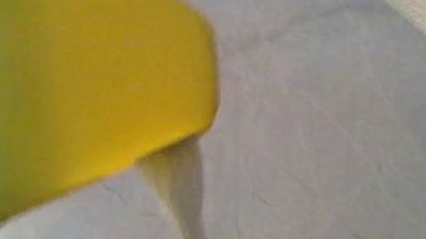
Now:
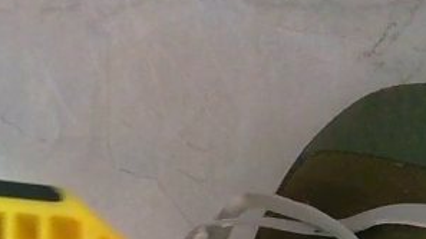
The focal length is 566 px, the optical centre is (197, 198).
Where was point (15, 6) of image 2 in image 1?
hidden
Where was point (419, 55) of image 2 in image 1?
out of view
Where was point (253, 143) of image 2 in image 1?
out of view
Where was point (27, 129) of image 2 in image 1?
[133, 198]
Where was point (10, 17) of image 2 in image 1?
hidden
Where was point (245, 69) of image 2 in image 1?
out of view
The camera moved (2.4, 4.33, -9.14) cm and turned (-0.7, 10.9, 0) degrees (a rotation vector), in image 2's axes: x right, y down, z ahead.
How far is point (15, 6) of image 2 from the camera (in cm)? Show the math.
Match in image 1: hidden, so can't triangulate
Depth by eye ~ 39.9 cm
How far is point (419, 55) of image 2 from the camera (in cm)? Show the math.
Match in image 1: out of view, so can't triangulate
Depth by eye ~ 27.6 cm
